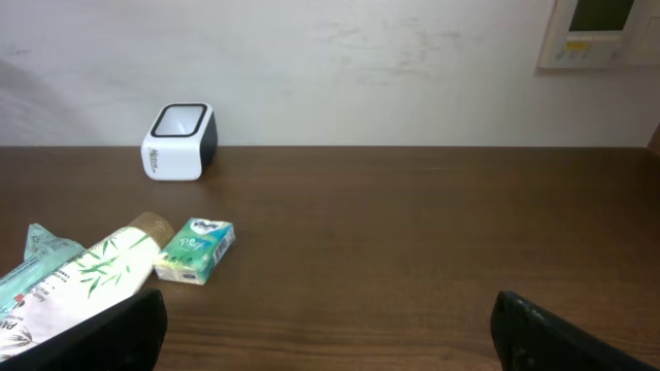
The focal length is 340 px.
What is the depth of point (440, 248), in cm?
37.1
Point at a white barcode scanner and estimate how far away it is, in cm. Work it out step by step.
Pixel: (177, 130)
Opposite edges: (143, 141), (217, 141)
Size in the image = 217 − 143 = 74 px
True size ≈ 11.2 cm
Depth = focal length × true size / size in the image = 340 × 11.2 / 74 = 51.5 cm
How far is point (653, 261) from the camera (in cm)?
35.2
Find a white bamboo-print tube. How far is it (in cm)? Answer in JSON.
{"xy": [95, 270], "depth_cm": 29.0}
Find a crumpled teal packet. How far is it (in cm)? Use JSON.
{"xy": [33, 264], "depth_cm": 28.6}
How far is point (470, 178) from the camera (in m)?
0.512
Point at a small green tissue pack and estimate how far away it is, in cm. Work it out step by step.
Pixel: (196, 250)
Opposite edges: (174, 281), (214, 221)
Size in the image = √((214 − 174)² + (281 − 221)²) = 72 px
True size ≈ 7.3 cm
Depth = focal length × true size / size in the image = 340 × 7.3 / 72 = 34.5 cm
